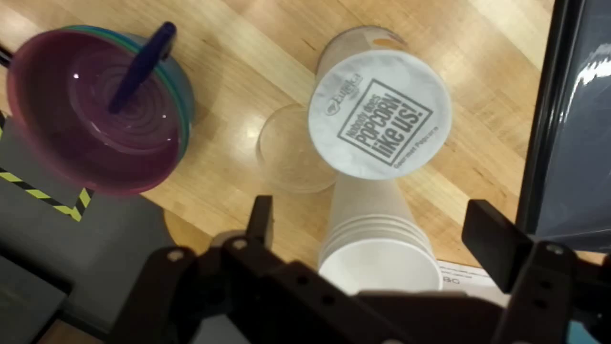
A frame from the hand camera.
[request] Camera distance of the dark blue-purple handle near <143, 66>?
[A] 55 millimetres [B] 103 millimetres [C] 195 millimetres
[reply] [C] 195 millimetres
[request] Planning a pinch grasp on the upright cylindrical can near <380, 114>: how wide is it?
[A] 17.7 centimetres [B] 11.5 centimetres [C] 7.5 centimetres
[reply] [C] 7.5 centimetres
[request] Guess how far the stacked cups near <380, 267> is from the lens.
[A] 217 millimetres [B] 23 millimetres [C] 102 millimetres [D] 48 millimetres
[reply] [A] 217 millimetres
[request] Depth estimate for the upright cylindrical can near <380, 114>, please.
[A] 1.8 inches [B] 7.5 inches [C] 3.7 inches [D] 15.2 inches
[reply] [B] 7.5 inches
